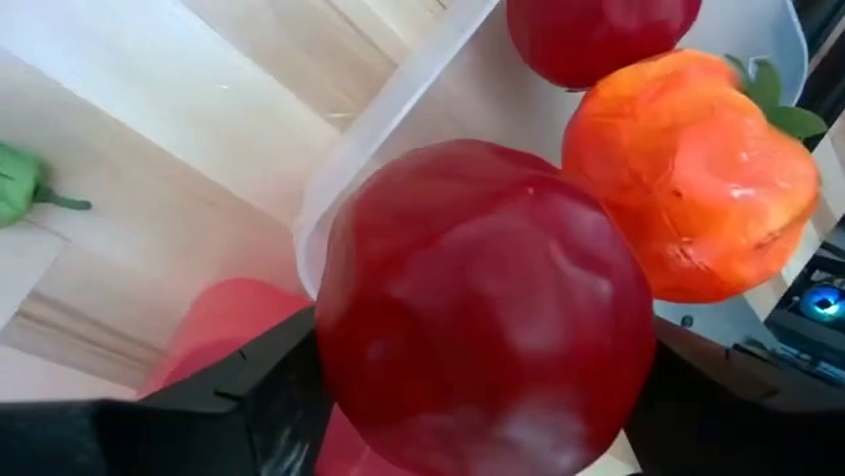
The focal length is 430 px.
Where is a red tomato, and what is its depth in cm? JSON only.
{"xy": [482, 317], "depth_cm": 6.5}
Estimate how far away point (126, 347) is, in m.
0.16
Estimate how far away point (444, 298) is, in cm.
6.6
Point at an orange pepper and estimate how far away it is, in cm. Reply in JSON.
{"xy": [687, 167], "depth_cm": 11.0}
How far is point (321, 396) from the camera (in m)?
0.09
